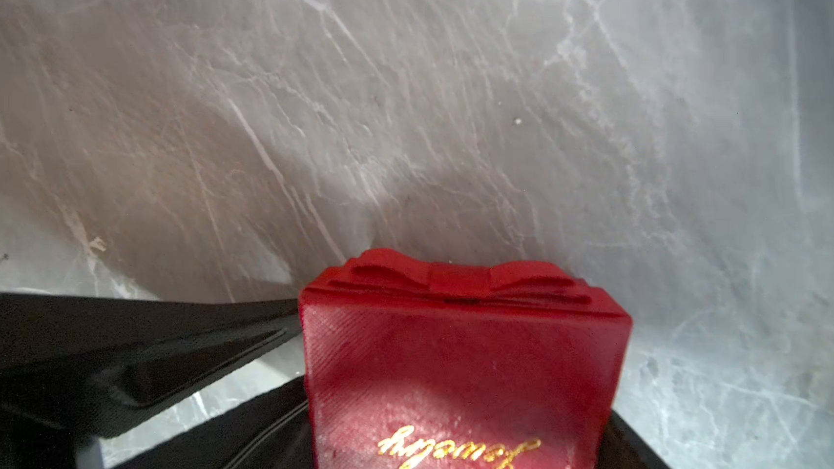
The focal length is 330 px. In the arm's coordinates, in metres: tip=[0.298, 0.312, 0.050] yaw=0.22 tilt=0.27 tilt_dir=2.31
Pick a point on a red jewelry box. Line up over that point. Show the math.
Red jewelry box: at (464, 364)
Going straight down, the gripper lands at: (457, 428)
Offset right in the picture ≈ 0.002 m
Offset up in the picture ≈ 0.023 m
Picture right, in the arm's axes = (cos(yaw), sin(yaw)) = (cos(0.22), sin(0.22)) = (0.976, 0.218)
Picture up, in the arm's axes = (-sin(yaw), cos(yaw)) = (-0.218, 0.976)
Move = offset right * picture right + offset up * picture up = 0.002 * (0.976, 0.218) + 0.023 * (-0.218, 0.976) = (-0.003, 0.023) m
Target = tip + move = (0.298, 0.312) + (-0.003, 0.023) = (0.295, 0.335) m
Distance to move = sqrt((-0.003)^2 + 0.023^2) = 0.023 m
Lined up before the move (within 0.02 m)? 0.023 >= 0.02, so no
